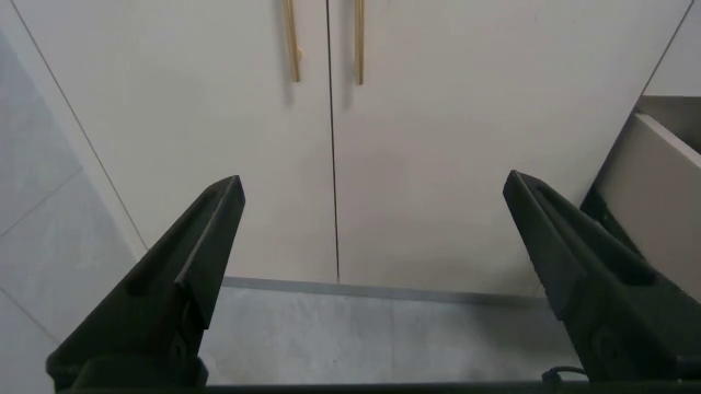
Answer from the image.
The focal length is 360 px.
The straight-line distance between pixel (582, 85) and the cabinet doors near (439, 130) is 18 cm.
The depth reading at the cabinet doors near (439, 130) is 49 cm.
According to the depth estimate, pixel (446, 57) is 43 cm from the camera.
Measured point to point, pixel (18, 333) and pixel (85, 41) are 43 cm apart.
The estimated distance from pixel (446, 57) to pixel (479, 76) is 5 cm.
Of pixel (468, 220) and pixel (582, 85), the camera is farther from pixel (468, 220).
